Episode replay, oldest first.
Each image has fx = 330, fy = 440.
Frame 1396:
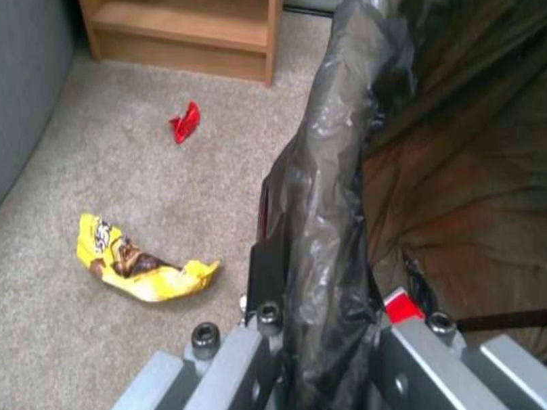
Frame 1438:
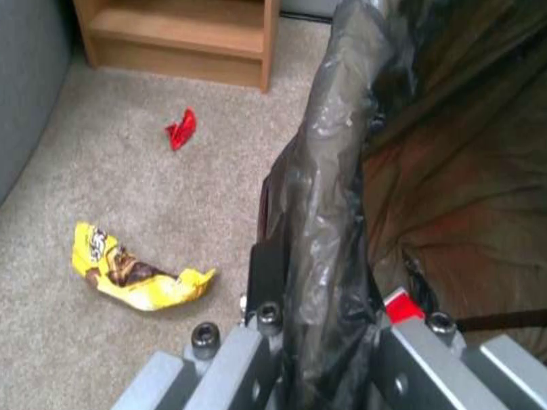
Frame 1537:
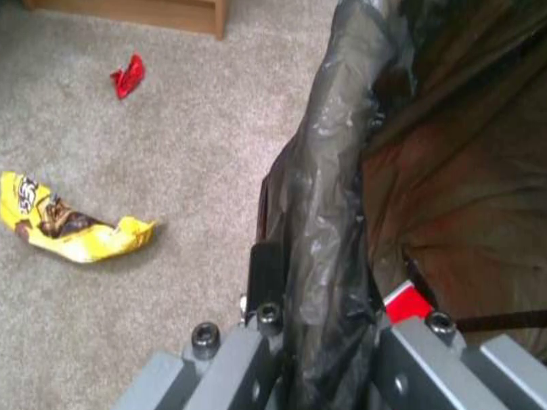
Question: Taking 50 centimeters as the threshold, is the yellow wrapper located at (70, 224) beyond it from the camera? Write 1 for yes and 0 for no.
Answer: 0

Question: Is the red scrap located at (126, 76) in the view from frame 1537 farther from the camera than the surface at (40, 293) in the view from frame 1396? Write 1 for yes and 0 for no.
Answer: 1

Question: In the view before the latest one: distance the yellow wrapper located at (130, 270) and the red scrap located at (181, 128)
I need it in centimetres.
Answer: 28.1 centimeters.

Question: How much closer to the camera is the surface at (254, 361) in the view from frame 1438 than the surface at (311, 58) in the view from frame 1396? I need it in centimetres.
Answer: 73.4 centimeters.

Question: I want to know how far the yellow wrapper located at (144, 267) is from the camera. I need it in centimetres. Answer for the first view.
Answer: 41.6 centimeters.

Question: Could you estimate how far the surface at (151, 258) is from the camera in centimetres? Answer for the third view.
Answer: 42.3 centimeters.

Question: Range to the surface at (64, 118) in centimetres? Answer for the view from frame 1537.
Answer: 54.8 centimeters.

